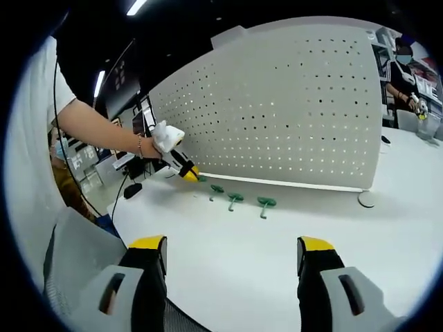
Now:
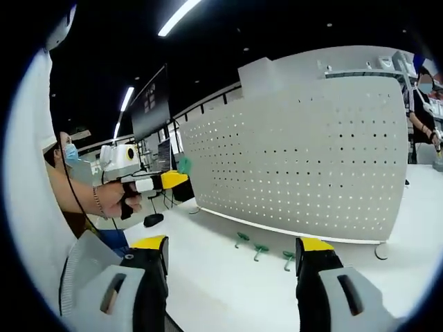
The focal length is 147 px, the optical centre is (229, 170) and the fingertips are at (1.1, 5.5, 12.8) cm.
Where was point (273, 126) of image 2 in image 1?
[247, 79]
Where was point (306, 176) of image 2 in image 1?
[286, 129]
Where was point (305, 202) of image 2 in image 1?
[286, 156]
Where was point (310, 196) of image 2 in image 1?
[291, 150]
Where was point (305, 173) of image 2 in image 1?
[284, 126]
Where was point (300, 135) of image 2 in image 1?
[275, 89]
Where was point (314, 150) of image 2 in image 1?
[291, 103]
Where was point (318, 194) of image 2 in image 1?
[299, 147]
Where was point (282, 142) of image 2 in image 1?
[257, 96]
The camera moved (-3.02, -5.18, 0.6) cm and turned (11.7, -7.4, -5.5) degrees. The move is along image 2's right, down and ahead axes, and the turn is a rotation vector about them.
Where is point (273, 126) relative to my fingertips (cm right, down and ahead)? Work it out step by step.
Match in image 1: (247, 79)
Lens distortion: too large to triangulate
Estimated depth: about 31.2 cm
Right of the camera: about 10.0 cm
Down from the camera: about -10.0 cm
From the fingertips = (right, down, depth) - fingertips = (10.0, -10.0, 31.2) - (1.1, 5.5, 12.8) = (8.9, -15.5, 18.4) cm
Would the fingertips close on that exact spot? no
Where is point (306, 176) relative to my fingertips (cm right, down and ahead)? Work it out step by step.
Match in image 1: (286, 129)
Lens distortion: too large to triangulate
Estimated depth: about 29.2 cm
Right of the camera: about 17.1 cm
Down from the camera: about 1.5 cm
From the fingertips = (right, down, depth) - fingertips = (17.1, 1.5, 29.2) - (1.1, 5.5, 12.8) = (16.0, -4.0, 16.4) cm
Would the fingertips close on that exact spot? no
